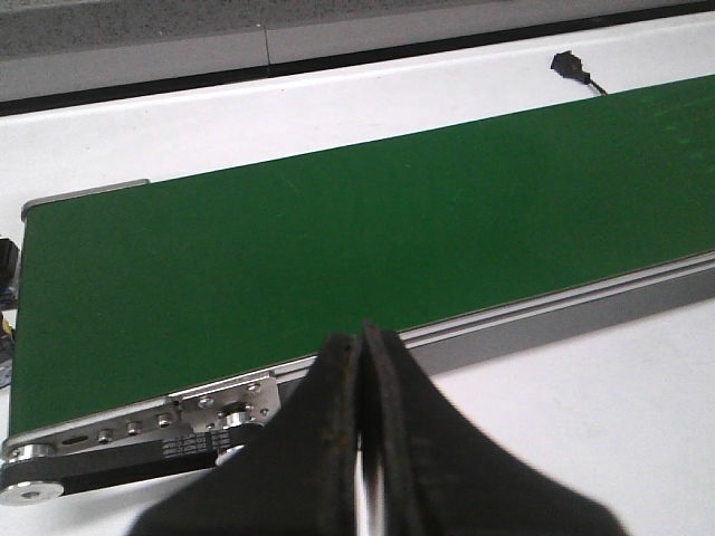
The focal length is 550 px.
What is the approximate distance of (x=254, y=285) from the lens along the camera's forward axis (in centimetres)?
31.5

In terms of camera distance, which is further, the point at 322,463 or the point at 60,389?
the point at 60,389

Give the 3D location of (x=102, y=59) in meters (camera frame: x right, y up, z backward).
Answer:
(-0.226, 0.162, -0.488)

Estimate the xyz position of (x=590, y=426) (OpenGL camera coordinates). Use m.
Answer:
(0.142, -0.112, -0.339)

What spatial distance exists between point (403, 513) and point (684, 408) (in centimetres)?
35.2

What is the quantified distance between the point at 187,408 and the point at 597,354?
26.2 centimetres

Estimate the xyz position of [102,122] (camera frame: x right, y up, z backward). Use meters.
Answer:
(-0.230, 0.109, -0.496)

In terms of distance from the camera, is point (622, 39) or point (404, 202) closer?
point (404, 202)

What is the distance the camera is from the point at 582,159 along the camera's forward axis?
379 mm

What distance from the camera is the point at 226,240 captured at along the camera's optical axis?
33.4 centimetres

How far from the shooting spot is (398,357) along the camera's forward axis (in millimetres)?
100

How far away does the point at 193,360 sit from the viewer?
287 mm

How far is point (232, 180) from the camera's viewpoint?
36.3cm

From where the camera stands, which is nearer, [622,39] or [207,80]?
[207,80]

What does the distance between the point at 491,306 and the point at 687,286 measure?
156 millimetres

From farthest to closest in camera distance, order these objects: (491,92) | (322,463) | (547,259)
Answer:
(491,92)
(547,259)
(322,463)

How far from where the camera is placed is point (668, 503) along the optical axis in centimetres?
31.3

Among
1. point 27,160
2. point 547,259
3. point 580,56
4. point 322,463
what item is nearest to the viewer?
point 322,463

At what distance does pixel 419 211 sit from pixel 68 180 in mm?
297

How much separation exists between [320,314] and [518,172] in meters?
0.170

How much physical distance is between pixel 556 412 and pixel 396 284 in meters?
0.134

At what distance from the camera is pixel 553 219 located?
13.67 inches

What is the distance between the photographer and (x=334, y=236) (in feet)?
1.105
